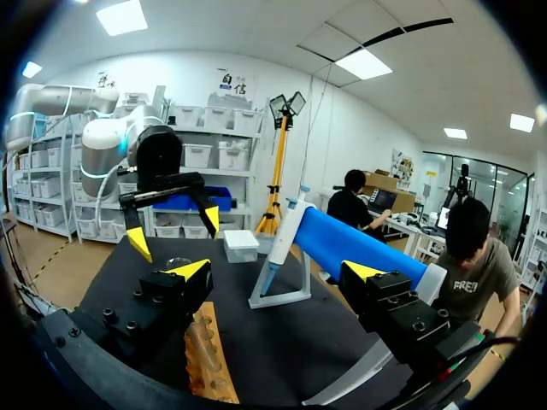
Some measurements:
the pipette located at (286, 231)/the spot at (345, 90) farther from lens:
The spot at (345, 90).
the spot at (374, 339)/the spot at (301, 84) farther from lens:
The spot at (301, 84).
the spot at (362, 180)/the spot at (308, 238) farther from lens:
The spot at (362, 180).
